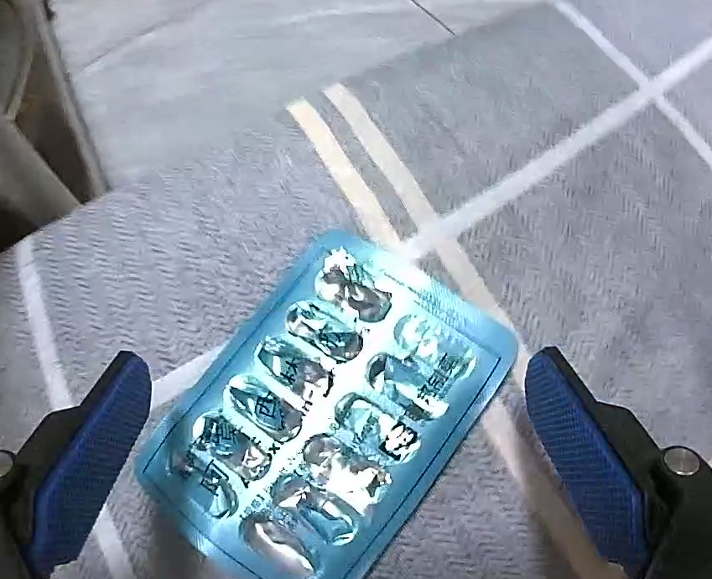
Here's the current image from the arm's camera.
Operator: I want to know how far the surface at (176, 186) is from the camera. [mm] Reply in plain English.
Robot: Estimated at 169mm.
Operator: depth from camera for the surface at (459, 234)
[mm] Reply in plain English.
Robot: 158mm, roughly.
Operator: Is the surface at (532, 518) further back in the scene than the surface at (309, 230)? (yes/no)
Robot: no
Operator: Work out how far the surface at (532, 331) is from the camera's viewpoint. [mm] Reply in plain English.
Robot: The depth is 146mm.
